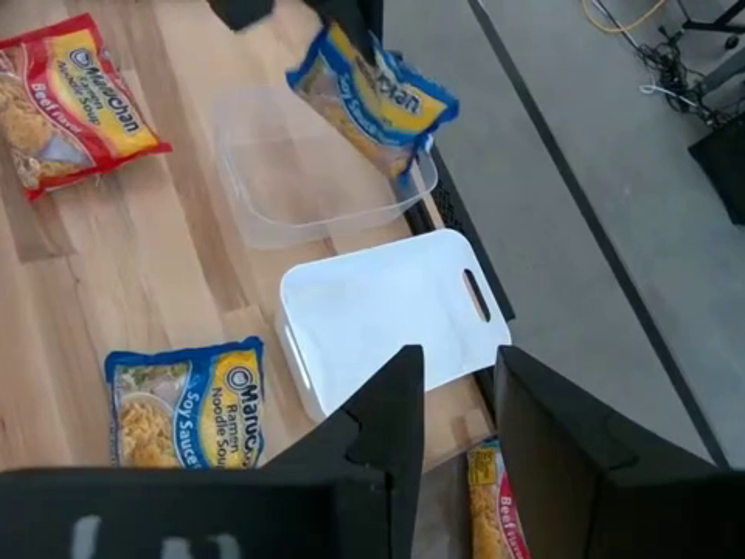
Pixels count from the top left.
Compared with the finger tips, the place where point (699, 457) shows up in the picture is lower.
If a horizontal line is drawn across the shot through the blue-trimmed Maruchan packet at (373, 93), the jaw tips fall below it.
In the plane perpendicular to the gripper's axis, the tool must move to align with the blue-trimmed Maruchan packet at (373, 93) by 4.4 centimetres left and 5.7 centimetres up.
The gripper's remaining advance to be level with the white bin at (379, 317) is 37.2 centimetres.
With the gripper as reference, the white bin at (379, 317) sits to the left.
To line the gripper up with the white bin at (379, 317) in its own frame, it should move 4.6 centimetres left and 15.8 centimetres down.
